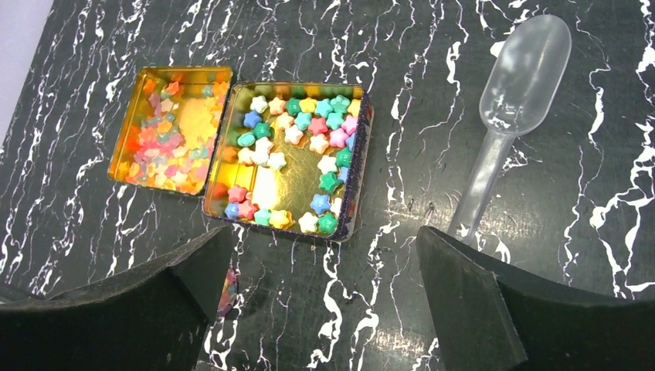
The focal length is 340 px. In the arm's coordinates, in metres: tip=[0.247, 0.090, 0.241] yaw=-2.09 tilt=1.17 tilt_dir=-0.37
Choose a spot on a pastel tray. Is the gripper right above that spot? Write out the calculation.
Pastel tray: pixel (283, 188)
Where the gripper would land: (398, 260)
Offset right in the picture ≈ -0.135 m
Offset up in the picture ≈ 0.091 m
Picture right, in the arm's axes = (cos(yaw), sin(yaw)) = (cos(-2.09), sin(-2.09)) = (-0.496, -0.868)
Picture up, in the arm's axes = (-sin(yaw), cos(yaw)) = (0.868, -0.496)
Move = offset right × picture right + offset up × picture up = -0.135 × (-0.496, -0.868) + 0.091 × (0.868, -0.496) = (0.146, 0.072) m
New position = tip + move = (0.247, 0.090) + (0.146, 0.072) = (0.393, 0.162) m
Distance to move = √(0.146² + 0.072²) = 0.163 m
Lined up (within 0.02 m)? 0.163 ≥ 0.02, so no
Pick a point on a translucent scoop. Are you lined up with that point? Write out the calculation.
Translucent scoop: pixel (533, 58)
Where the gripper would land: (398, 260)
Offset right in the picture ≈ 0.145 m
Offset up in the picture ≈ 0.176 m
Picture right, in the arm's axes = (cos(yaw), sin(yaw)) = (cos(-2.09), sin(-2.09)) = (-0.496, -0.868)
Picture up, in the arm's axes = (-sin(yaw), cos(yaw)) = (0.868, -0.496)
Move = offset right × picture right + offset up × picture up = 0.145 × (-0.496, -0.868) + 0.176 × (0.868, -0.496) = (0.081, -0.213) m
New position = tip + move = (0.247, 0.090) + (0.081, -0.213) = (0.328, -0.123) m
Distance to move = √(0.081² + (-0.213)²) = 0.228 m
Lined up (within 0.02 m)? 0.228 ≥ 0.02, so no
